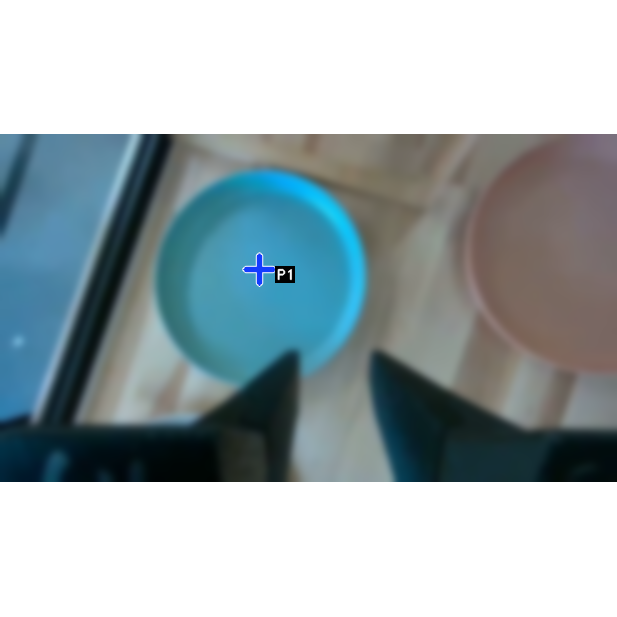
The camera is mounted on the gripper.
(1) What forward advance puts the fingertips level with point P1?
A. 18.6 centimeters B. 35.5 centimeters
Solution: A
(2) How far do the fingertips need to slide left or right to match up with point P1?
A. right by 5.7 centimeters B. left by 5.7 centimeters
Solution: B
